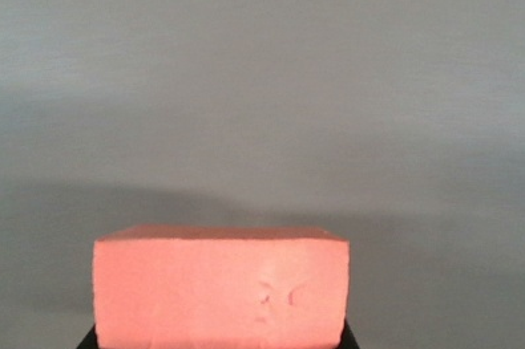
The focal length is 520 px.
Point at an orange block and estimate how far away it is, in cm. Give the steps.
Position in the image: (219, 319)
Opposite edges: (100, 345), (335, 345)
Apparent span = 335 − 100 = 235 px
Actual span ≈ 6.0 cm
Depth = focal length × actual span / apparent span = 520 × 6.0 / 235 = 13.3 cm
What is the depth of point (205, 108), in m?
0.249
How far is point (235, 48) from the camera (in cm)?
24.6
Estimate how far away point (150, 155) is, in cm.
25.2
